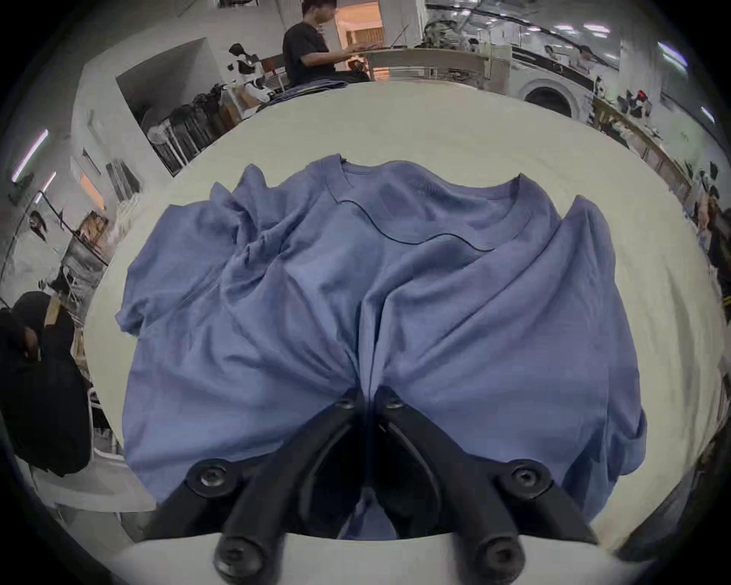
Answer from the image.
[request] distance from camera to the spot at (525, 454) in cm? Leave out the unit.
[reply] 10
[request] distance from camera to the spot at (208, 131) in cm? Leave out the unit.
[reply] 252
